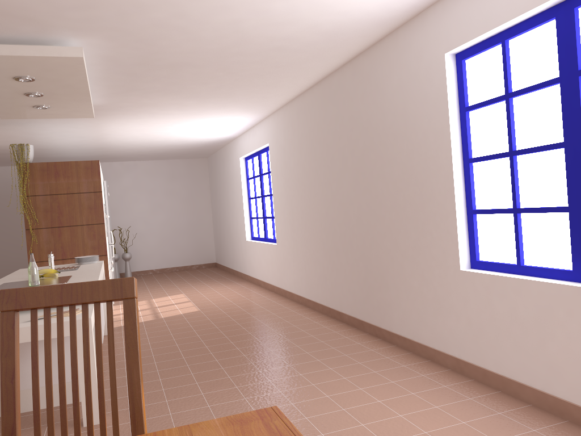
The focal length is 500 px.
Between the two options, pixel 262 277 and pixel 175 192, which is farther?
pixel 175 192

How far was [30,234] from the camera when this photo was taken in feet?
19.9

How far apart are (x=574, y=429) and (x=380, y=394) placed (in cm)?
107

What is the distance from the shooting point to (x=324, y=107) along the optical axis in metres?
5.18

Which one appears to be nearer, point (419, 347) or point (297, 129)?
point (419, 347)

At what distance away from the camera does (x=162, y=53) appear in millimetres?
3941

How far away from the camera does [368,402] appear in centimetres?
304

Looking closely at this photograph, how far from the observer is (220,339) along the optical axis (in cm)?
484

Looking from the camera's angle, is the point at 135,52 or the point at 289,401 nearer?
the point at 289,401

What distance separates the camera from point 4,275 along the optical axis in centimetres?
1013

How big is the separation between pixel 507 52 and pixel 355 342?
103 inches

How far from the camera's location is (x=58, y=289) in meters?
1.30

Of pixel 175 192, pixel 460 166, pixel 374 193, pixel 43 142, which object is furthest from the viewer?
pixel 175 192

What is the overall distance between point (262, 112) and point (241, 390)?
4116 millimetres

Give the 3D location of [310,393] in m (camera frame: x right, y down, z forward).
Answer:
(0.13, 1.14, 3.27)

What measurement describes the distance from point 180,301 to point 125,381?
3441 millimetres

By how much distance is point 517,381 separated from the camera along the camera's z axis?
2.94m

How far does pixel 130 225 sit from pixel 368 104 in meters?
7.90

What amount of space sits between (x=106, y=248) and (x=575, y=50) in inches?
216

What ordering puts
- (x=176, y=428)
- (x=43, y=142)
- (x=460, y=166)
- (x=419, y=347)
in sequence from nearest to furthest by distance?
(x=176, y=428) → (x=460, y=166) → (x=419, y=347) → (x=43, y=142)

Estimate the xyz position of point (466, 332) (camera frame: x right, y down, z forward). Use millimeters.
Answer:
(1165, 759, 3339)

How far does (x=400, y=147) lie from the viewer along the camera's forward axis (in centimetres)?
391

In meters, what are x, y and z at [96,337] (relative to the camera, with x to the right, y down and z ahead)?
(-0.50, 0.31, 1.30)
